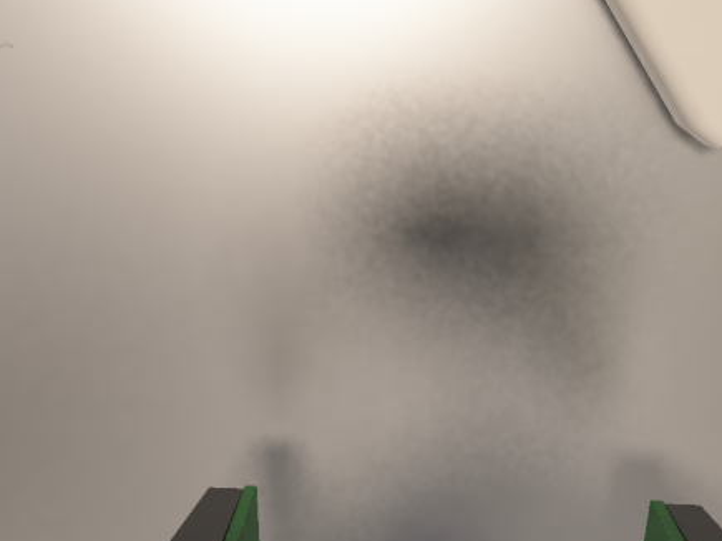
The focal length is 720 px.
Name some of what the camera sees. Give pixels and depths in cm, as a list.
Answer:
- plug [699,53]: 12.0 cm

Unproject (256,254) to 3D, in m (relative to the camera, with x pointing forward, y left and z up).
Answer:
(0.148, 0.021, 0.003)

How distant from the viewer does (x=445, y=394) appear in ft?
0.51

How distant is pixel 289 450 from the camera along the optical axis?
16.3 centimetres

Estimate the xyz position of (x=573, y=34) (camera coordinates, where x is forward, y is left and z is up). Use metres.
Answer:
(0.131, -0.039, 0.043)

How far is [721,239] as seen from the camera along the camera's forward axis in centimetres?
14.2

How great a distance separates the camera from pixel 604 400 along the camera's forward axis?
0.15 meters

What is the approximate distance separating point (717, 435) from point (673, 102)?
0.08 meters

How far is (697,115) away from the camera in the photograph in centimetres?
12.3

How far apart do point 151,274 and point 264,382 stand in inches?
1.31

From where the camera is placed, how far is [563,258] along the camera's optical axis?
14.5cm

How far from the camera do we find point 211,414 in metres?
0.16

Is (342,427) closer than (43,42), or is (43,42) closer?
(43,42)

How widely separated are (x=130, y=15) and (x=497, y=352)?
9.8 centimetres

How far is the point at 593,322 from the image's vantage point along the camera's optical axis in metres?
0.15

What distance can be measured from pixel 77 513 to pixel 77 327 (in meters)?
0.05
